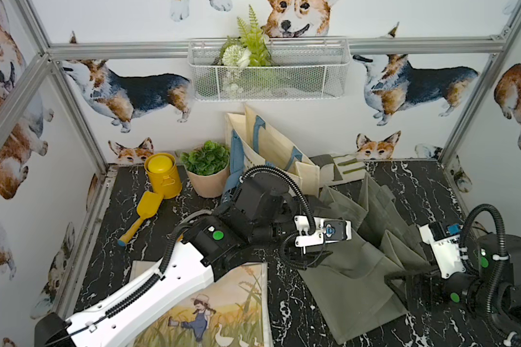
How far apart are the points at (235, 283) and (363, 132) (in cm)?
65.5
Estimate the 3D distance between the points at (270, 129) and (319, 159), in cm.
29.7
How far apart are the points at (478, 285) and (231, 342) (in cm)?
52.2
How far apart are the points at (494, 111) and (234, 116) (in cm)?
73.9
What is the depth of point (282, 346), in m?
0.86
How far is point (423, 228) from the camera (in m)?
0.62
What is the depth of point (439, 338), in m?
0.87
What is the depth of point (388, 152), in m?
1.26
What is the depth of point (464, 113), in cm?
112.4
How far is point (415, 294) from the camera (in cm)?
58.8
